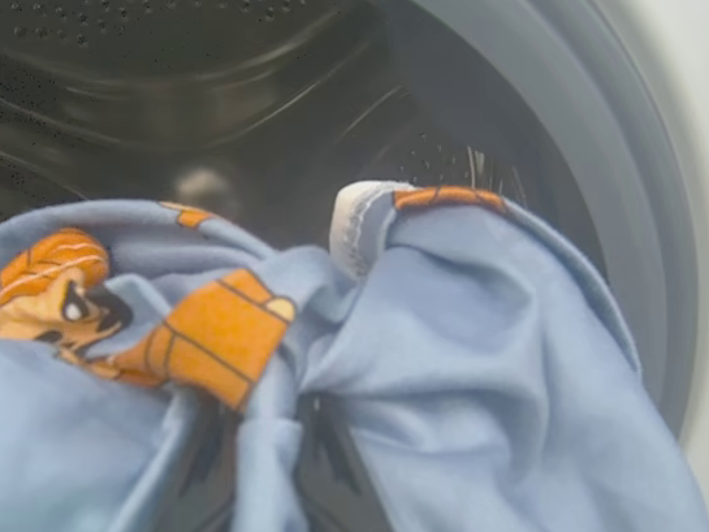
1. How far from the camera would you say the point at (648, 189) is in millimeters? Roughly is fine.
around 180 mm
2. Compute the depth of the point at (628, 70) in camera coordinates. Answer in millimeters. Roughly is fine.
around 166 mm
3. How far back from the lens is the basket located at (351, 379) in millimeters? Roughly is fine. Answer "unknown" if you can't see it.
unknown
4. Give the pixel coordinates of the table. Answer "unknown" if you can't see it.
unknown
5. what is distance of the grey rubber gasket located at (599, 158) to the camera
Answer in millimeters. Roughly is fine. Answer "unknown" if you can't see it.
around 172 mm
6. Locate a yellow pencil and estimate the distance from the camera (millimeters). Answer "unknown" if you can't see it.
unknown
